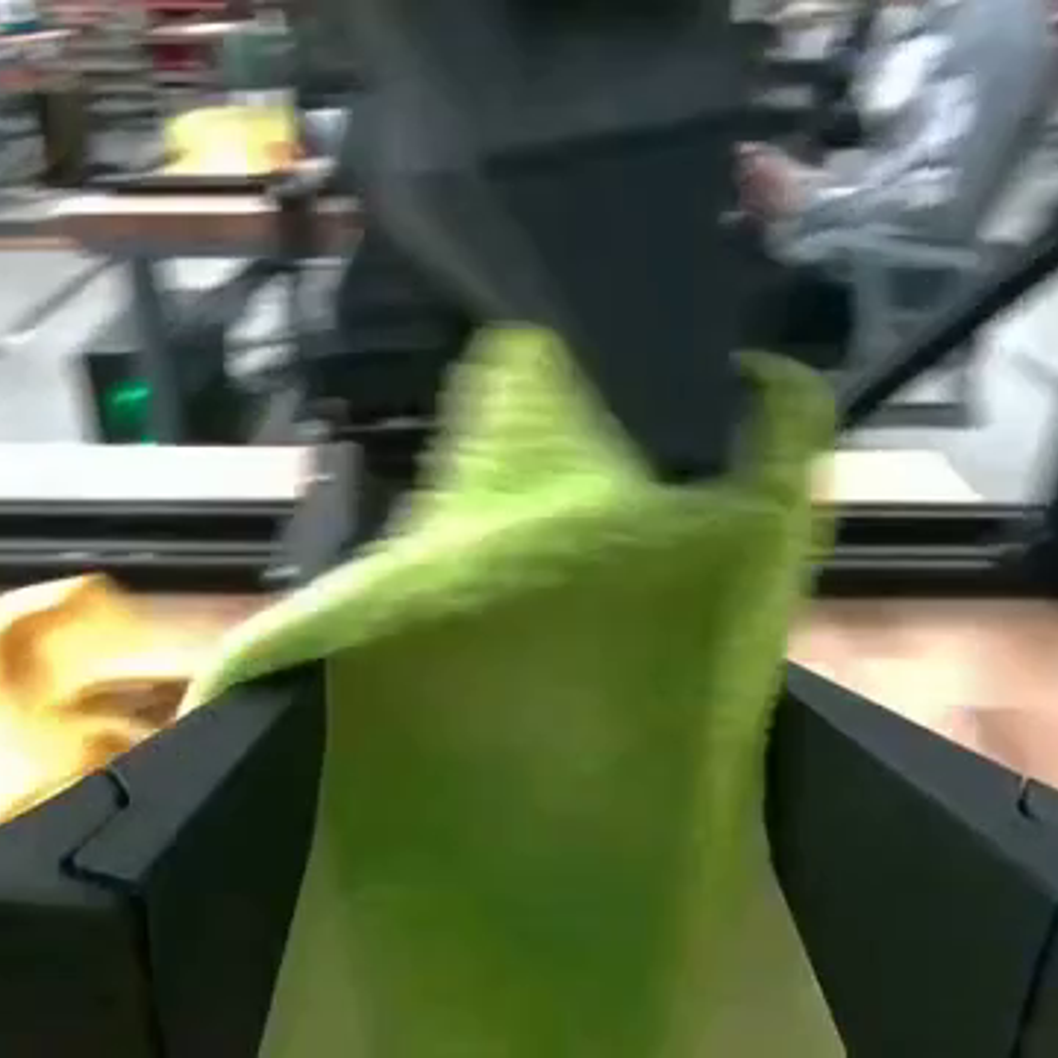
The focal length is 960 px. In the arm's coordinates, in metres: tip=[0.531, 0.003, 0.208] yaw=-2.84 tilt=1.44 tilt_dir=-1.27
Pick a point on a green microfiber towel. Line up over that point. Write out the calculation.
Green microfiber towel: pixel (539, 909)
Where the gripper would land: (554, 704)
Gap right in the picture: about -0.003 m
Gap up in the picture: about -0.012 m
Picture right, in the arm's axes = (cos(yaw), sin(yaw)) = (cos(-2.84), sin(-2.84)) = (-0.955, -0.297)
Picture up, in the arm's axes = (-sin(yaw), cos(yaw)) = (0.297, -0.955)
Move = gap right * picture right + gap up * picture up = -0.003 * (-0.955, -0.297) + (-0.012) * (0.297, -0.955) = (-0.001, 0.012) m
Target = tip + move = (0.531, 0.003) + (-0.001, 0.012) = (0.530, 0.015) m
Length of the move = sqrt((-0.001)^2 + 0.012^2) = 0.012 m
Lined up to begin with (within 0.02 m)? 0.012 < 0.02, so yes
